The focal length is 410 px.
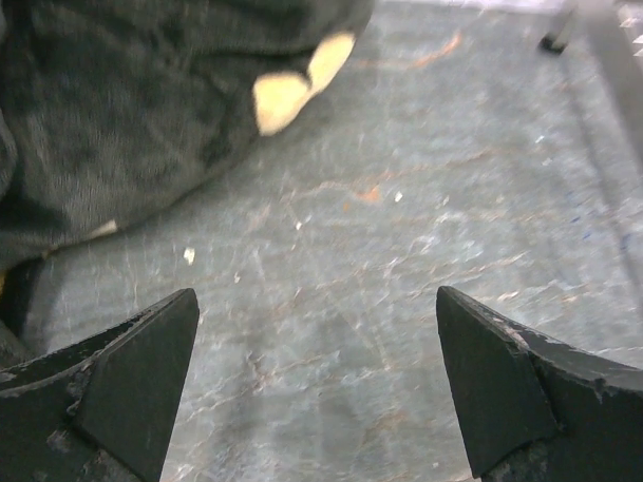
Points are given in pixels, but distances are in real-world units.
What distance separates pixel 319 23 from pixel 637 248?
0.249 m

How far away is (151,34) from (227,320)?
0.505 ft

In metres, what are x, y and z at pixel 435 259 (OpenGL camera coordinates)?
(0.072, -0.012, -0.261)

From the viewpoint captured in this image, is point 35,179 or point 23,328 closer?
point 35,179

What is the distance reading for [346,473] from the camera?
195 mm

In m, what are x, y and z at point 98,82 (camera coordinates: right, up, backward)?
(-0.104, 0.074, -0.191)

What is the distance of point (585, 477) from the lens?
6.8 cm

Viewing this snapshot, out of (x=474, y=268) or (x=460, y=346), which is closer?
(x=460, y=346)

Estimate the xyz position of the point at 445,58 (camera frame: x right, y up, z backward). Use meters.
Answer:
(0.113, 0.167, -0.376)

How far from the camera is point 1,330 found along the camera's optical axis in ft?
0.656

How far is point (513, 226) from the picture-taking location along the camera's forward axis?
0.277 meters

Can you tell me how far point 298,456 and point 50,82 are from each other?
0.208m

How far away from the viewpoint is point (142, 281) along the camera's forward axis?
24.6 cm

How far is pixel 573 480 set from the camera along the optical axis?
71 millimetres

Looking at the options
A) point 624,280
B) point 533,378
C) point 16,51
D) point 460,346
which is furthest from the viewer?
point 624,280

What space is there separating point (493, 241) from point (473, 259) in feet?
0.072

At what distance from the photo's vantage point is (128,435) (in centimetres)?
9.4

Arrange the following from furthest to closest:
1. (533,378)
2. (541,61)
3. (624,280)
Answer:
(541,61) → (624,280) → (533,378)

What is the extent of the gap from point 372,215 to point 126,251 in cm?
15.9

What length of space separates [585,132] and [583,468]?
337 millimetres

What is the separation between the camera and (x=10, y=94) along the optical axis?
0.179 metres

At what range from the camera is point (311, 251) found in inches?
10.27

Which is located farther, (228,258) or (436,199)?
(436,199)
